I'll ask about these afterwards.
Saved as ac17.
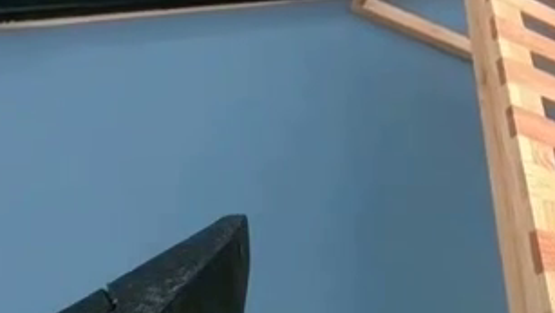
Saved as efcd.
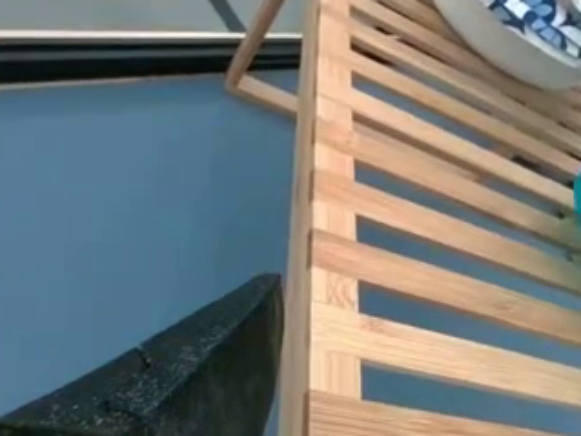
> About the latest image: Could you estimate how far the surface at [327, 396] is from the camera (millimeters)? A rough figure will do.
About 162 millimetres
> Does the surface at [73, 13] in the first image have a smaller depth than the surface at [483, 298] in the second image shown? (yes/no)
No
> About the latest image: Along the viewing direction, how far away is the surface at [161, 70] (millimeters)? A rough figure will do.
About 454 millimetres
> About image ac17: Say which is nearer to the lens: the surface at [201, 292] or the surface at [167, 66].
The surface at [201, 292]
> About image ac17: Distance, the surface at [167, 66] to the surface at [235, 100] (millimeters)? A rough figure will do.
About 49 millimetres
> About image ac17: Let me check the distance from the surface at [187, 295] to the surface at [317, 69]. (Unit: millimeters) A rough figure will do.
About 379 millimetres
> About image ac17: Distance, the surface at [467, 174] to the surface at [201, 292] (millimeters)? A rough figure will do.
About 398 millimetres
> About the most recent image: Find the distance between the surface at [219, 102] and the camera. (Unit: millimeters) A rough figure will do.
About 472 millimetres
